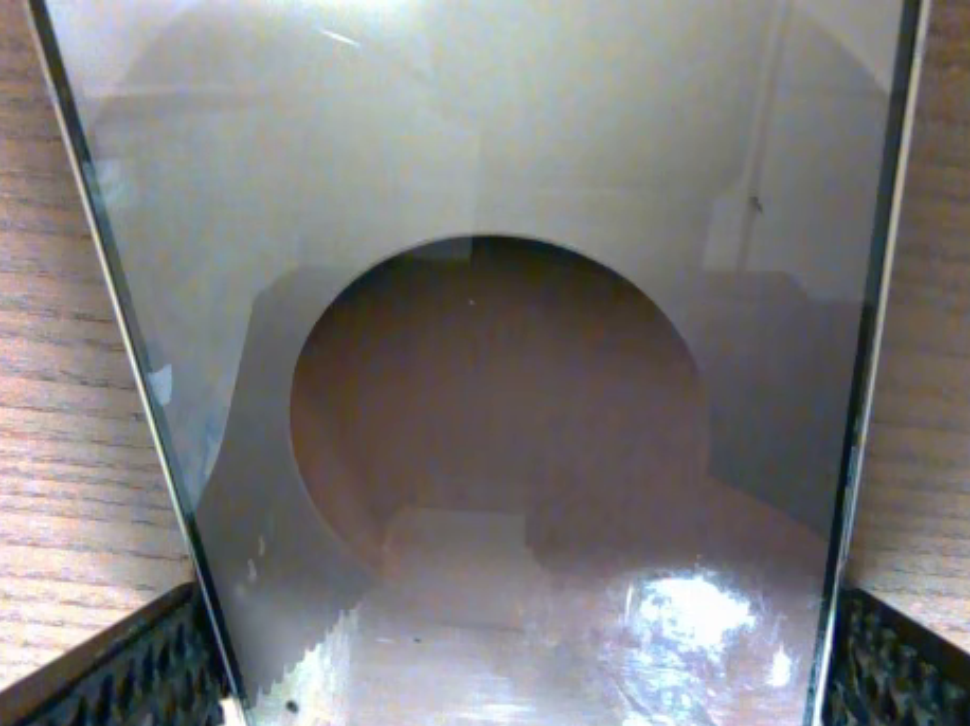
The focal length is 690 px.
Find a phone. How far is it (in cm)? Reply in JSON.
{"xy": [496, 225], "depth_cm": 6.6}
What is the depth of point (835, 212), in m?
0.065
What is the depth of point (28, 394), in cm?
8.4
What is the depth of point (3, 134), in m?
0.072
